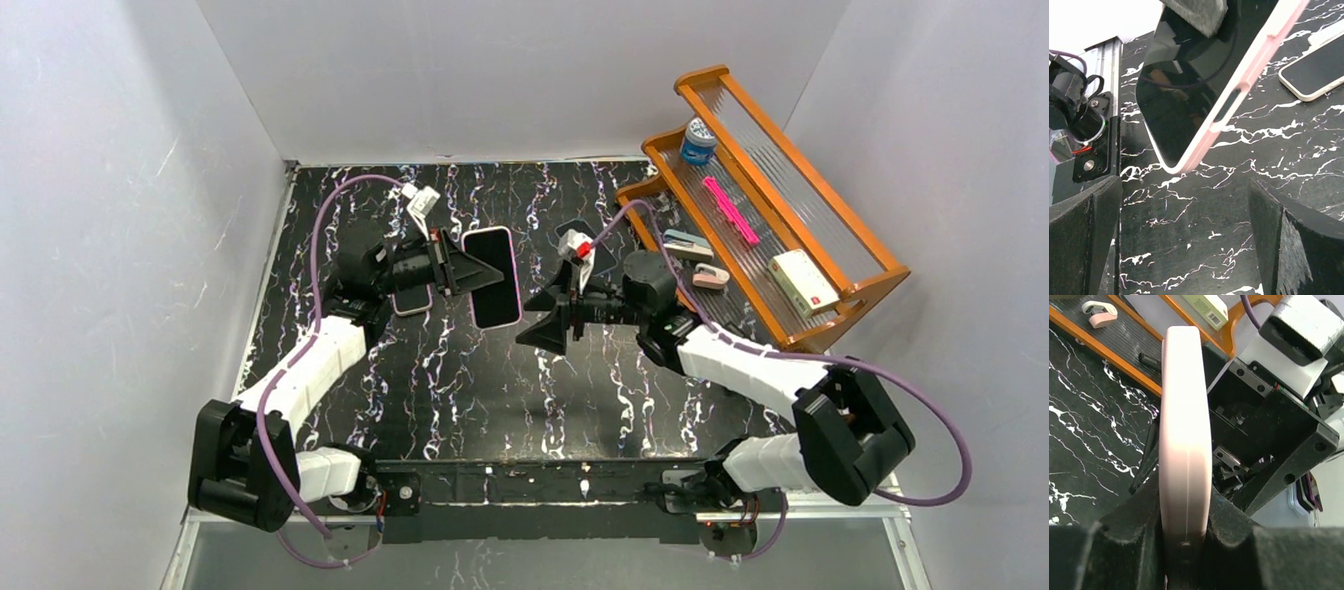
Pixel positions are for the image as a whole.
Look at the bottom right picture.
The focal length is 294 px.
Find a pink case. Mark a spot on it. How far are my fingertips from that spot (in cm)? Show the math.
Where the fingertips would meet: at (1180, 470), depth ≈ 14.9 cm
Pink case: at (1184, 426), depth ≈ 6.9 cm
Forward = object depth − fingertip depth = 6.9 − 14.9 = -8.0 cm
Right of the fingertips ≈ 0.2 cm
Down from the fingertips ≈ -2.0 cm
Distance = √(forward² + right² + down²) = √((-8.0)² + 0.2² + (-2.0)²) = 8.2 cm
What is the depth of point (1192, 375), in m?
0.083
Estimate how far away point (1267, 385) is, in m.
0.213
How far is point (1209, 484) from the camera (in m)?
0.070
